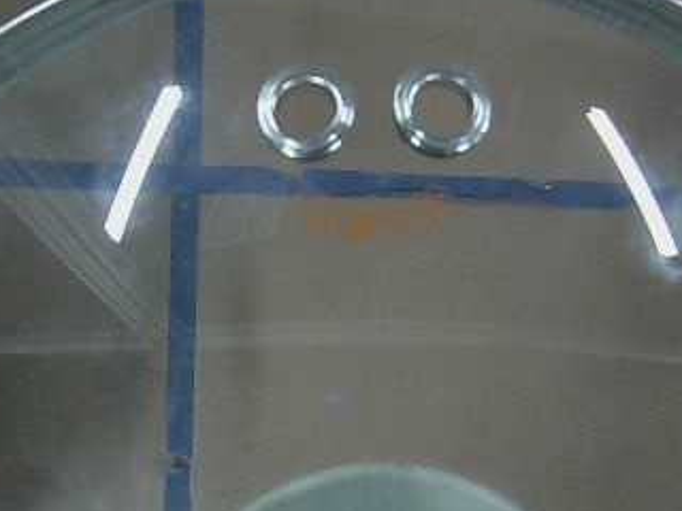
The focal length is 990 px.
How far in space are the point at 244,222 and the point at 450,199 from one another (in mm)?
75

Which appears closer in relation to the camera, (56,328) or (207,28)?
(207,28)

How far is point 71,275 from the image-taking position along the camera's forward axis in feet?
1.157

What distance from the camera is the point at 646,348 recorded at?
369mm

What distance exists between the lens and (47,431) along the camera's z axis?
35.9 centimetres

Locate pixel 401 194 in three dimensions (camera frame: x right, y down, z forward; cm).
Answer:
(2.2, -2.2, 35.6)

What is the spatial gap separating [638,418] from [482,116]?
0.141 m

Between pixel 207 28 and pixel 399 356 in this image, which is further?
pixel 399 356

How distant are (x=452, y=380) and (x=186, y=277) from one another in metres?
0.107

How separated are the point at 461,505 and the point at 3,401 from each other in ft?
0.803

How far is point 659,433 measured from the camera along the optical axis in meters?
0.376

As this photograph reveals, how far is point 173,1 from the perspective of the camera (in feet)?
0.618

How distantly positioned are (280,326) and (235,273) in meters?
0.027

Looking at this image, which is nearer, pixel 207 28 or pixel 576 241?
pixel 207 28

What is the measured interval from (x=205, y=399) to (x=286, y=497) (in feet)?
0.774

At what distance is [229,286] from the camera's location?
374mm

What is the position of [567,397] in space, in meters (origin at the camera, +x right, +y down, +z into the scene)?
(0.085, 0.053, 0.373)

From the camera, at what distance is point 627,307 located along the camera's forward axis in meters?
0.366

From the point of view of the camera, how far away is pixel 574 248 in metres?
0.361

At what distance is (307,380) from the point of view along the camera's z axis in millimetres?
377

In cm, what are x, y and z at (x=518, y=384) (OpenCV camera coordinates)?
(6.7, 4.9, 37.4)
